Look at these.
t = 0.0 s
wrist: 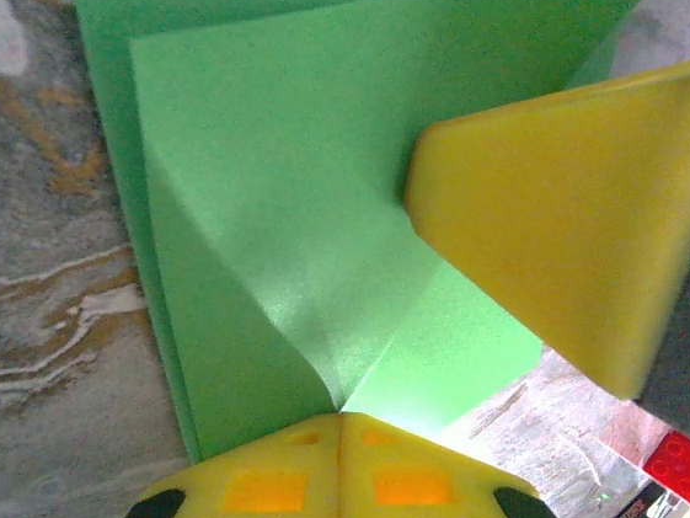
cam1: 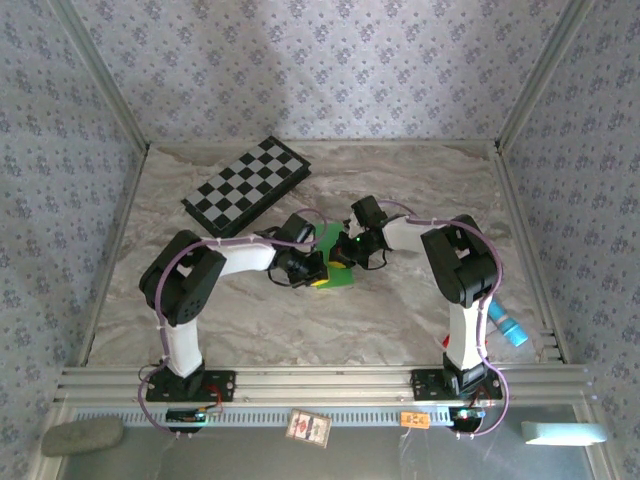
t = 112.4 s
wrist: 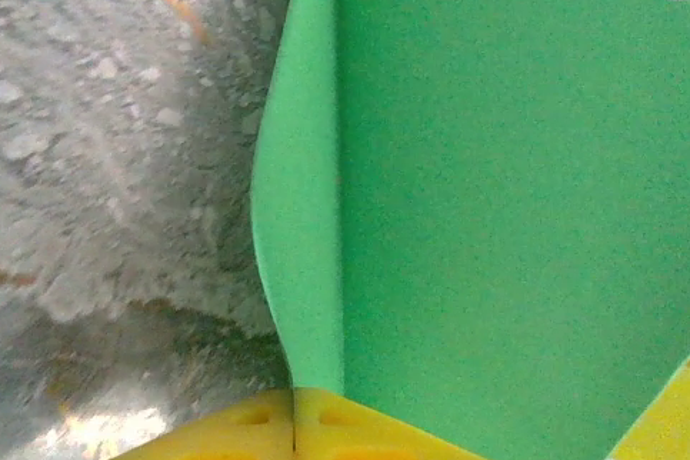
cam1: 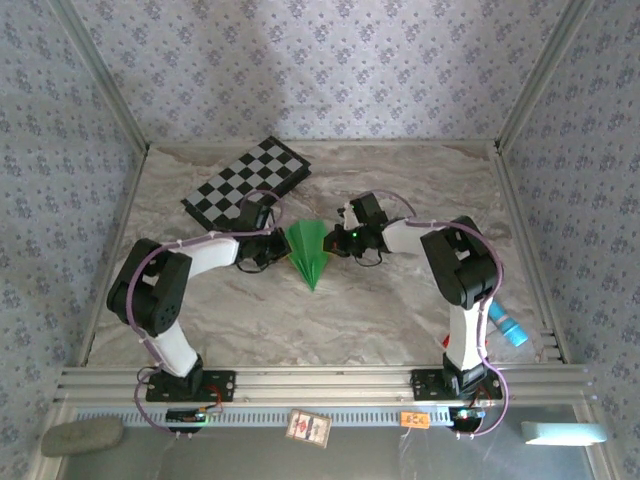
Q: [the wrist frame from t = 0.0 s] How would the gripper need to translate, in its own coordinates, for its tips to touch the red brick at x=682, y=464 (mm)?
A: right by 226 mm, then down by 182 mm, then forward by 156 mm
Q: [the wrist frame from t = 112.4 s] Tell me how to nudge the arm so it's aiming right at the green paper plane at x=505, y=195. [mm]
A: right by 32 mm, then up by 38 mm
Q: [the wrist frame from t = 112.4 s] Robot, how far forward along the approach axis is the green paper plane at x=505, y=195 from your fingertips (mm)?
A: 8 mm
